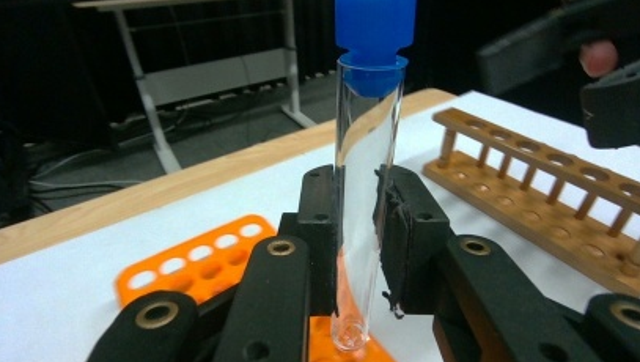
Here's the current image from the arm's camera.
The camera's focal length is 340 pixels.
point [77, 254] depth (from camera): 34.2 centimeters
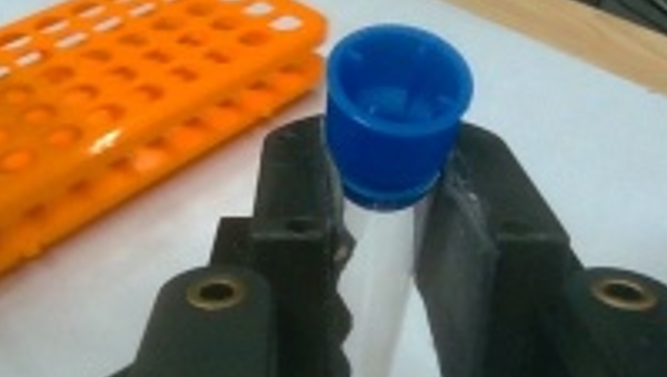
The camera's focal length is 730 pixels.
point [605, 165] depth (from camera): 37.0 centimeters
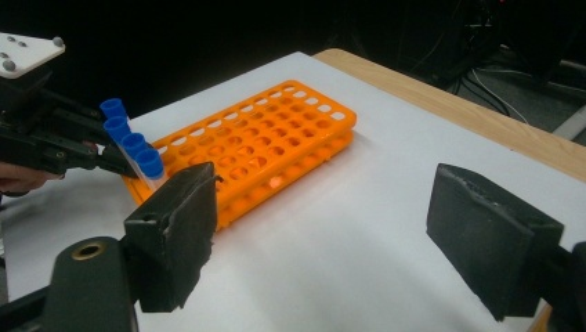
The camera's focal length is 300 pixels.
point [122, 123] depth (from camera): 23.0 centimeters
